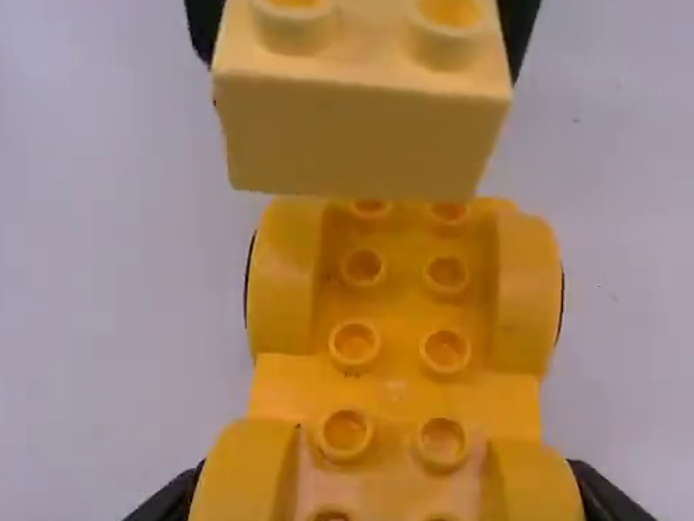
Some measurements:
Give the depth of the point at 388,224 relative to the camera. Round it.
~0.11 metres.
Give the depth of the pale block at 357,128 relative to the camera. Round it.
~0.06 metres.
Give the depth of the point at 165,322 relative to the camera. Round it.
~0.12 metres.
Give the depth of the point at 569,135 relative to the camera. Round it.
~0.16 metres.
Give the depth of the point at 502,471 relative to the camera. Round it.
~0.08 metres.
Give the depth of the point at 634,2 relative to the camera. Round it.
~0.20 metres.
